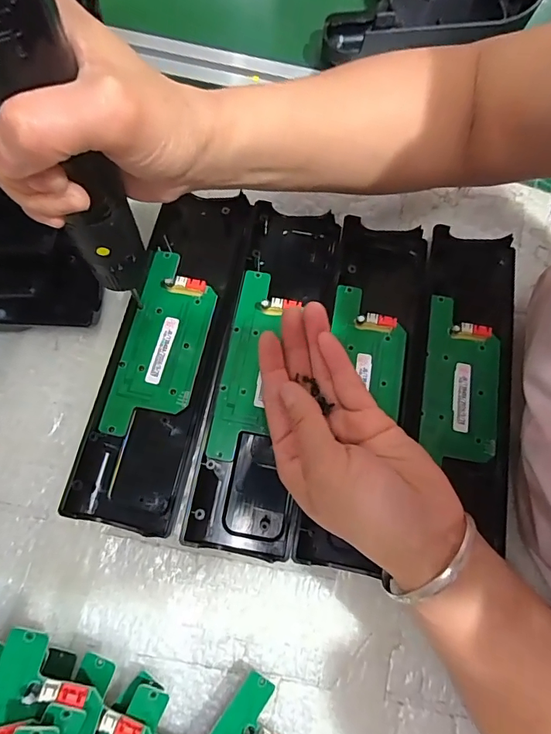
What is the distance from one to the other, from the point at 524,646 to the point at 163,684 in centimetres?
19.9

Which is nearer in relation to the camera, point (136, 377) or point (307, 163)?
point (307, 163)

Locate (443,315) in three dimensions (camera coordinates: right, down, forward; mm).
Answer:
(124, -38, 332)

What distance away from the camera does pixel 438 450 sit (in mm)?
303

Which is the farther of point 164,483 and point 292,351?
point 164,483

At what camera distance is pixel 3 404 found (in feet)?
0.99

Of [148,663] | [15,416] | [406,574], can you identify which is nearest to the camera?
[406,574]

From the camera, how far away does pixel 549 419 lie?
0.24 metres

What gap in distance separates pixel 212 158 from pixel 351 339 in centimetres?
16.2

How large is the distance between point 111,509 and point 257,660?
5.10 inches

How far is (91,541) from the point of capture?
11.00 inches

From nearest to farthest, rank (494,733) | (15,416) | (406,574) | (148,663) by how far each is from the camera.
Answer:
(406,574), (494,733), (148,663), (15,416)

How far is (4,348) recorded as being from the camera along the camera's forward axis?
31.2cm

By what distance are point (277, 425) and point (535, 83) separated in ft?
0.74

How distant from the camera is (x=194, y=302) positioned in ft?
1.04

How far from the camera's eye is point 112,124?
156 millimetres

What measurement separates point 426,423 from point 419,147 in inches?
6.92

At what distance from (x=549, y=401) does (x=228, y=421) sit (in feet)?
0.62

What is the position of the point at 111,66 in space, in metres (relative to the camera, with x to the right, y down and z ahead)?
(-0.060, -0.109, 0.162)

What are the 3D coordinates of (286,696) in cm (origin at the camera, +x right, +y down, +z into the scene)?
(0.6, 19.8, 26.3)

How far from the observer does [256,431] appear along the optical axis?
30.0cm

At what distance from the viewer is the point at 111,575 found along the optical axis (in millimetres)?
274

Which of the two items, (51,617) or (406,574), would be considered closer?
(406,574)
